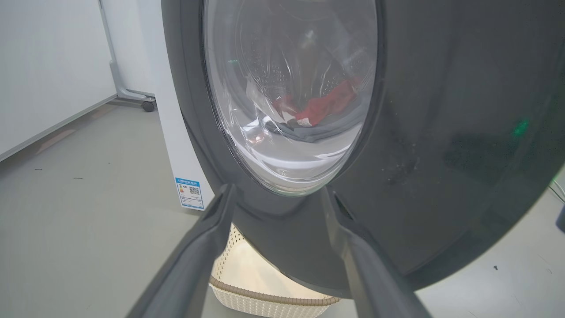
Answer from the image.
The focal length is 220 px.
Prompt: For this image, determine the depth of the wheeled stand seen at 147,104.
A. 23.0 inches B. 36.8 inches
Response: B.

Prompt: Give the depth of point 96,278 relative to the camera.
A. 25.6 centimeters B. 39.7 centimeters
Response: B.

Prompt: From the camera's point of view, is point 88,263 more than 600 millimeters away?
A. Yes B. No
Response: B.

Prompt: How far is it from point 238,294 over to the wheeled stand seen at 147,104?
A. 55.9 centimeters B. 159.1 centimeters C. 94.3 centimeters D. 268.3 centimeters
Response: C.

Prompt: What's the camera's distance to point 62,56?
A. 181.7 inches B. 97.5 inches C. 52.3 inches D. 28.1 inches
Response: D.

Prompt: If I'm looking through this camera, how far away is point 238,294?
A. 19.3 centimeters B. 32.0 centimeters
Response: B.

